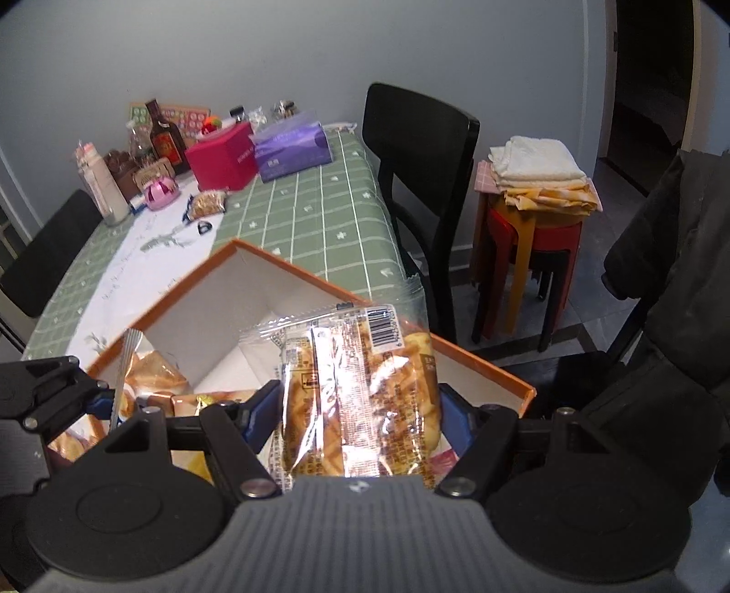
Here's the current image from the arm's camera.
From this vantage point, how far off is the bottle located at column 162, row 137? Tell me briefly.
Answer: Roughly 74.7 cm from the viewpoint.
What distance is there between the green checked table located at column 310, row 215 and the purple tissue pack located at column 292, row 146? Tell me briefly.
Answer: Looks like 18.9 cm.
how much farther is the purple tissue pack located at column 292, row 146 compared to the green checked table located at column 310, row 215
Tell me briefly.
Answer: Just about 7.9 cm.
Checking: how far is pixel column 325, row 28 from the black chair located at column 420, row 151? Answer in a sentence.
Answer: The distance is about 48.2 cm.
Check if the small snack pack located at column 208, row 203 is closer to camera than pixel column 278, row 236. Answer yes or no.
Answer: No.
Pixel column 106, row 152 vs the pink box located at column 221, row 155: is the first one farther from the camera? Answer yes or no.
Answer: Yes.
